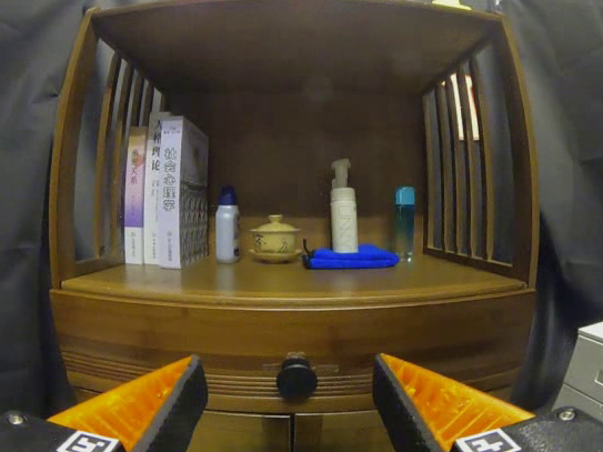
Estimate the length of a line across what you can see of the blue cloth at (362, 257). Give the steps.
Physical size ≈ 14.1 cm
Edge pixels: (304, 257), (398, 257)
Apparent size = 398 - 304 = 94 px
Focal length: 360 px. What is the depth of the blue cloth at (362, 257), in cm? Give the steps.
Distance = focal length · physical size / apparent size = 360 · 14.1 / 94 = 54.0 cm
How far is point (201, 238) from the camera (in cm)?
61.4
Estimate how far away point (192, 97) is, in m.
0.698
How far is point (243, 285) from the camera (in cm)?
40.3
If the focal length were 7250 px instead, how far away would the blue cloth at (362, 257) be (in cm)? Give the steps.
Distance = focal length · physical size / apparent size = 7250 · 14.1 / 94 = 1087.5 cm
